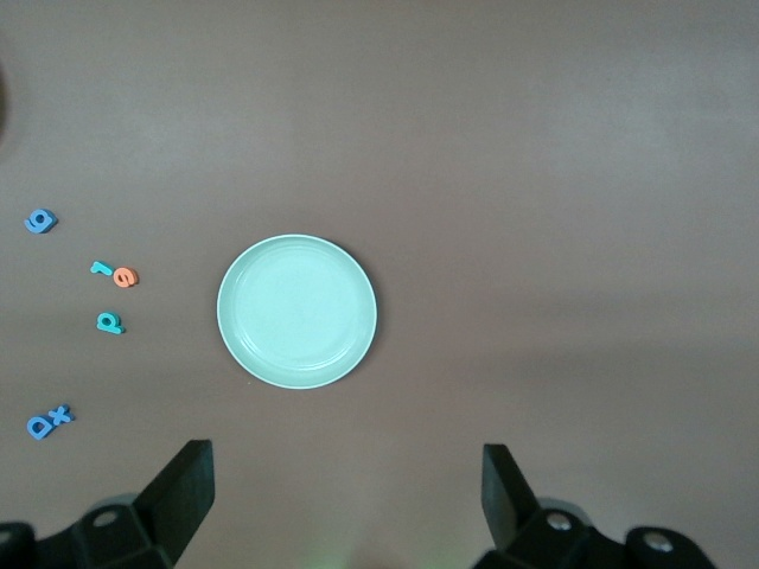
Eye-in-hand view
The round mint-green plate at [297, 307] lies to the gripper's left.
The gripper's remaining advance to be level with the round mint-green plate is 16.8 inches.
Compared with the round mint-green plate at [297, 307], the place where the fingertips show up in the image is lower.
